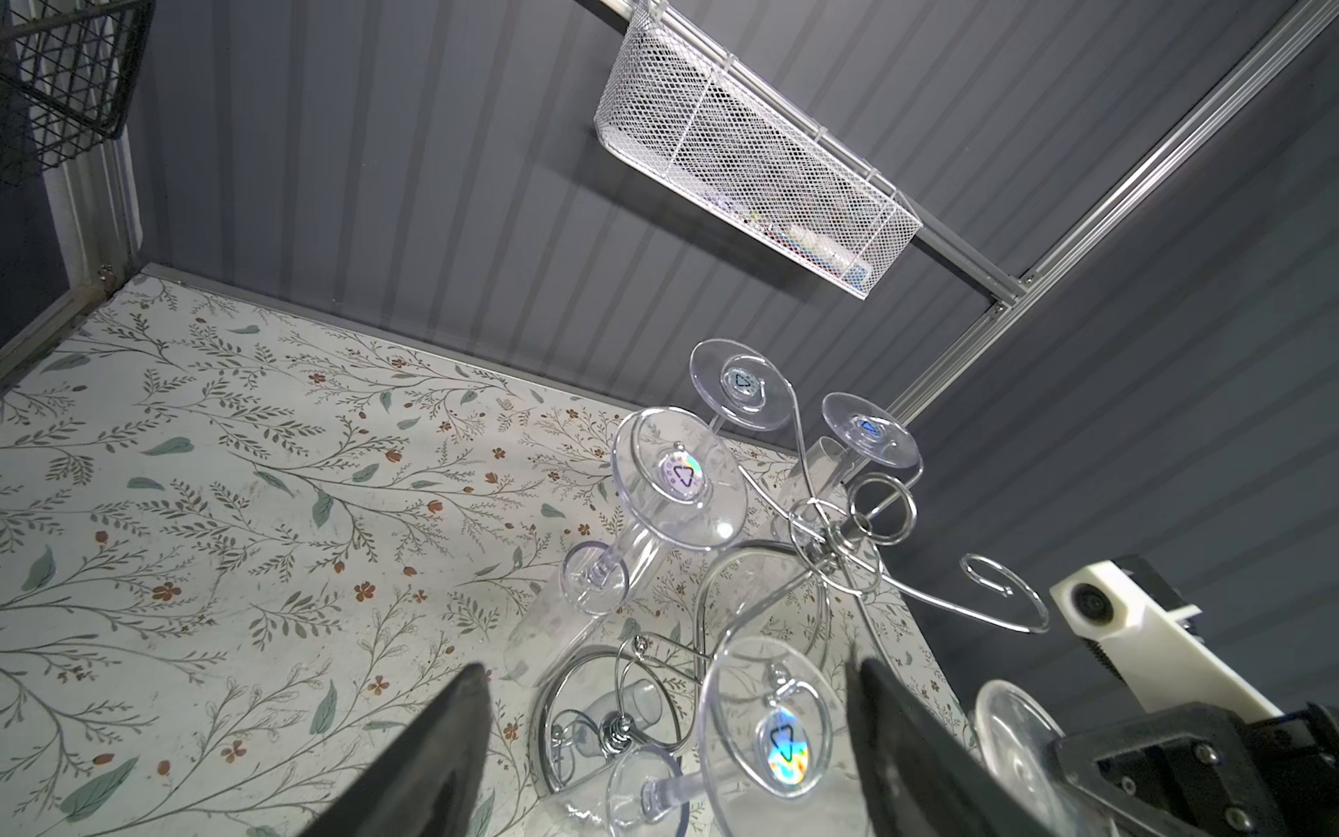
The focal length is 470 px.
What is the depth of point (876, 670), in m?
0.08
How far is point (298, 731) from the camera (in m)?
0.34
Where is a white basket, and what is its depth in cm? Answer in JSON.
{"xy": [681, 120], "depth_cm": 44.6}
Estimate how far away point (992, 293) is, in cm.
84.0
